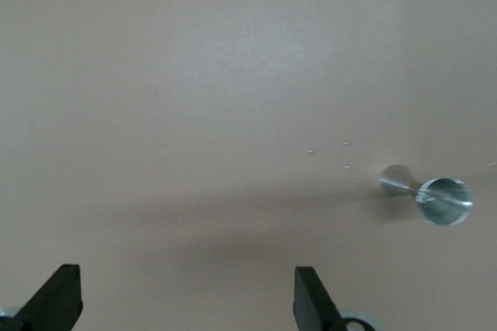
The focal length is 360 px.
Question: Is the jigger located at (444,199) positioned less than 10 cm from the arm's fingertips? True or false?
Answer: False

